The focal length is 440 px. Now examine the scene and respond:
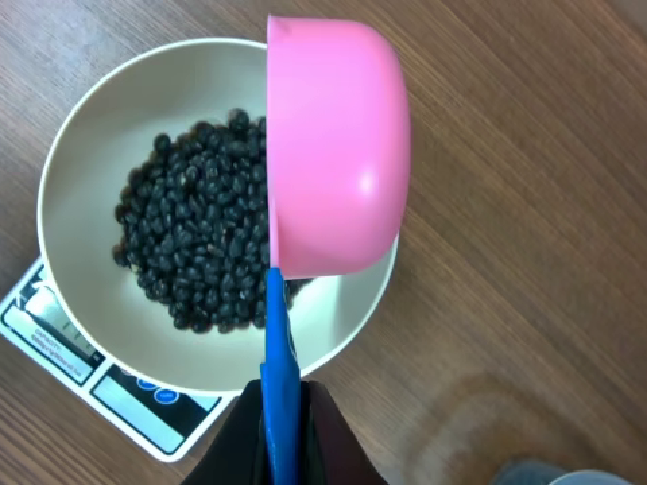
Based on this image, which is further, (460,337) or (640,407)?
(640,407)

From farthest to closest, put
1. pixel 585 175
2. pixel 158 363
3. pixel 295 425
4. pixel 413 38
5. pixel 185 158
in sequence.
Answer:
pixel 585 175
pixel 413 38
pixel 185 158
pixel 158 363
pixel 295 425

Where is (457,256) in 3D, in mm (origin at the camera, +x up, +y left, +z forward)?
(-11, -98, 332)

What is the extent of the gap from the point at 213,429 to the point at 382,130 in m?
0.26

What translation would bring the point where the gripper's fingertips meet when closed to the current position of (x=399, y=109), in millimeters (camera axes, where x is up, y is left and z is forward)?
(71, -28, 26)

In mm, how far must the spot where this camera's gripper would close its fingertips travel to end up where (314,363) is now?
115

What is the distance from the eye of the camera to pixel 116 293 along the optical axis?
229 mm

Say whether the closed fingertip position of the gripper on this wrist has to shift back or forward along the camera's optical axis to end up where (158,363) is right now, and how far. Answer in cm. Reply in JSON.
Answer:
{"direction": "forward", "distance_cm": 11.3}

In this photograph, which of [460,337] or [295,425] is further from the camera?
[460,337]

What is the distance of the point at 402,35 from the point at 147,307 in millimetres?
262

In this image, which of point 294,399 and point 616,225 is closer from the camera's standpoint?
point 294,399

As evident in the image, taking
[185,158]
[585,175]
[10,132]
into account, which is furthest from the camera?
[585,175]

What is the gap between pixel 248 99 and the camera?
0.801 ft

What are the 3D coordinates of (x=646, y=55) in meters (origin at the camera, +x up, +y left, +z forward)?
(0.148, -0.254, 0.364)

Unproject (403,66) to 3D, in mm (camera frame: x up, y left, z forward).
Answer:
(130, -58, 327)

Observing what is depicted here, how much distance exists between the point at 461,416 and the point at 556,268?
0.13 m

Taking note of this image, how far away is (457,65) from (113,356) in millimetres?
305

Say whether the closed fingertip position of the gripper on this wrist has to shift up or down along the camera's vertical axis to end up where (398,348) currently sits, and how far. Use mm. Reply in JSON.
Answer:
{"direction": "down", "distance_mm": 42}

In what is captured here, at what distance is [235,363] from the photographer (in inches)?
8.99

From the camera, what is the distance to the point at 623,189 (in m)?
0.36

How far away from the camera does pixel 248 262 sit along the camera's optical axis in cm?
24.4

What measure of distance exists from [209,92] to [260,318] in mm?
131

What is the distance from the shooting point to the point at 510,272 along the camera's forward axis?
339 millimetres

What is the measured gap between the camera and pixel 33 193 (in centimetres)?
27.9

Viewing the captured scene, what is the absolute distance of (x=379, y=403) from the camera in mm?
319

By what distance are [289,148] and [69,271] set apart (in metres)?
0.15

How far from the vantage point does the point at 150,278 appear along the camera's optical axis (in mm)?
243
